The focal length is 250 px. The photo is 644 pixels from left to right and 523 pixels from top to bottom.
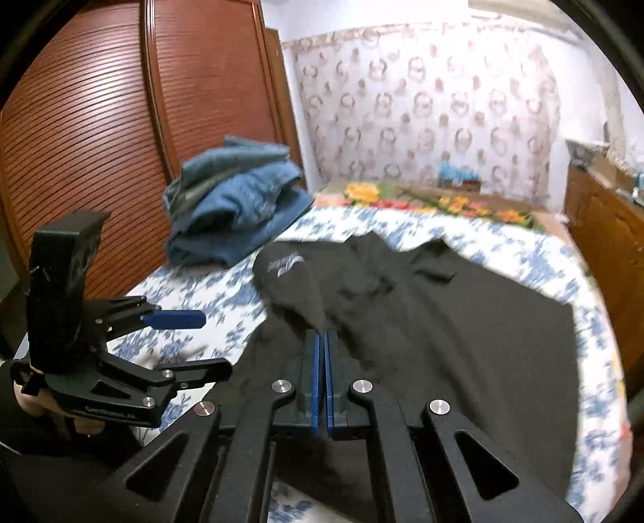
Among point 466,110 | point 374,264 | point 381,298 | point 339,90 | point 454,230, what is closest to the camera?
point 381,298

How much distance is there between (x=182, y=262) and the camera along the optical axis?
1.242 feet

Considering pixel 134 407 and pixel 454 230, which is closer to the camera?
pixel 134 407

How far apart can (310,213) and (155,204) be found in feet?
2.315

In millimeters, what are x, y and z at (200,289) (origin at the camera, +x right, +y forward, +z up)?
(-159, 308, -18)

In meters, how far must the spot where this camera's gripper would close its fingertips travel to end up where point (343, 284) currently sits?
0.126

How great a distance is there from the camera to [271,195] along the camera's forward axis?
1.238 ft

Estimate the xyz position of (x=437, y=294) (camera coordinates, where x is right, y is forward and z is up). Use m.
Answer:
(0.114, 0.225, -0.018)

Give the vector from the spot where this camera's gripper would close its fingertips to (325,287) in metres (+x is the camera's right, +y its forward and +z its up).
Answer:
(0.005, 0.120, 0.025)

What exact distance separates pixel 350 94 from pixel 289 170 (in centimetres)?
188.6

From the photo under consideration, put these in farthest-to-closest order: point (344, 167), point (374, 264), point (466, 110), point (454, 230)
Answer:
point (344, 167) → point (466, 110) → point (454, 230) → point (374, 264)

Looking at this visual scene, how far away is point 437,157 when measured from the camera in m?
1.681

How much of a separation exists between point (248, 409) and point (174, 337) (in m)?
0.221

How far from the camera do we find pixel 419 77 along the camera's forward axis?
134.7 centimetres

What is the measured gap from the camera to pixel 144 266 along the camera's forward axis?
0.786 m

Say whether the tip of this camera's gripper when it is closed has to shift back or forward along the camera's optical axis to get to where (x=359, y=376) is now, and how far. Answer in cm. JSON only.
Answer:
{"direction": "back", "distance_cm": 4.1}

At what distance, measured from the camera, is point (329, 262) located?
0.284 meters

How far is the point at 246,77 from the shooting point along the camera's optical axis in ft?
3.043

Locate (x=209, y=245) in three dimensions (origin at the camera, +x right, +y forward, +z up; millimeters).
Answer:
(-162, 341, 44)

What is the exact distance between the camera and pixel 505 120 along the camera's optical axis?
47.21 inches

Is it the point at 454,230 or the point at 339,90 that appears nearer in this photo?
the point at 454,230

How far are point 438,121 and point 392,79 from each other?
0.491m

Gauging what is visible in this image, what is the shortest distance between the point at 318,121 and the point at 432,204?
1.482 m

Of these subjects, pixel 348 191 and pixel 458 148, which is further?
pixel 458 148

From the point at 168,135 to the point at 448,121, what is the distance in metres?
1.848

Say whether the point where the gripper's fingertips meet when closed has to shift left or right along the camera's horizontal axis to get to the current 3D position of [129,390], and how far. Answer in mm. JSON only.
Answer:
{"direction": "left", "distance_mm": 101}

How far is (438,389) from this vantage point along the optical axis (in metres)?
0.147
